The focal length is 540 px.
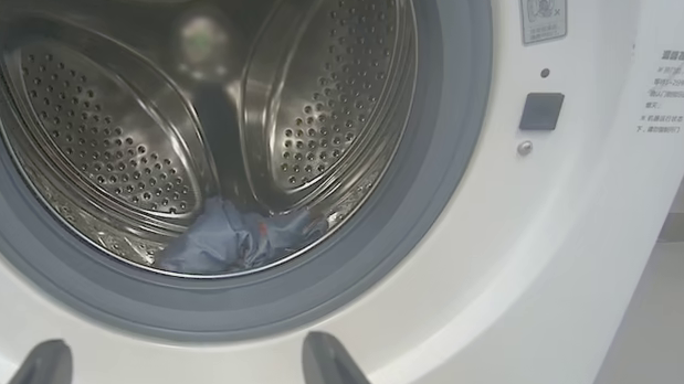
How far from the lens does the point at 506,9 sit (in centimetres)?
34.5

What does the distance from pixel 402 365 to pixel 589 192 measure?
0.540ft

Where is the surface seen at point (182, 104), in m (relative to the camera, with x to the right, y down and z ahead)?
(-0.187, -0.106, 0.651)

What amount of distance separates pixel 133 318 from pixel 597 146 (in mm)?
314

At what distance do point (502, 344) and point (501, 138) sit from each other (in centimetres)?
14.5

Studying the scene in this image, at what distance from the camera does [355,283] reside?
1.263 feet

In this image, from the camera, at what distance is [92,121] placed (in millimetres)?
641

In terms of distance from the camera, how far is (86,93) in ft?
2.064

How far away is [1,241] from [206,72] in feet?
1.229

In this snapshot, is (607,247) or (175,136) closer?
(607,247)

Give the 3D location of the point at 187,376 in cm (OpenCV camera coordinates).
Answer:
(-11.3, 13.9, 38.4)

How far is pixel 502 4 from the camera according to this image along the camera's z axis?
34.4 cm

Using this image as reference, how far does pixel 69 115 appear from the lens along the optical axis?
0.632m

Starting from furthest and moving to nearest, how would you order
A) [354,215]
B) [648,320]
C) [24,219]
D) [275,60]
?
[648,320], [275,60], [354,215], [24,219]

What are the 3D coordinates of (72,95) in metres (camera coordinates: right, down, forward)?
(-0.319, -0.122, 0.628)

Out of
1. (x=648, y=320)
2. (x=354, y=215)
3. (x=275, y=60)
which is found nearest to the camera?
(x=354, y=215)

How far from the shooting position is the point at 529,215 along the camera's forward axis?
39.3 cm

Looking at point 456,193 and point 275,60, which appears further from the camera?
point 275,60

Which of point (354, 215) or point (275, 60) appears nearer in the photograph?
point (354, 215)

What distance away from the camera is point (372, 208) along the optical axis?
39.1cm

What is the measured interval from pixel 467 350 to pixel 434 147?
14.8 cm

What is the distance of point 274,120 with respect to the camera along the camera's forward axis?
0.685m

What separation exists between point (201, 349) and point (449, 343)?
0.178 m
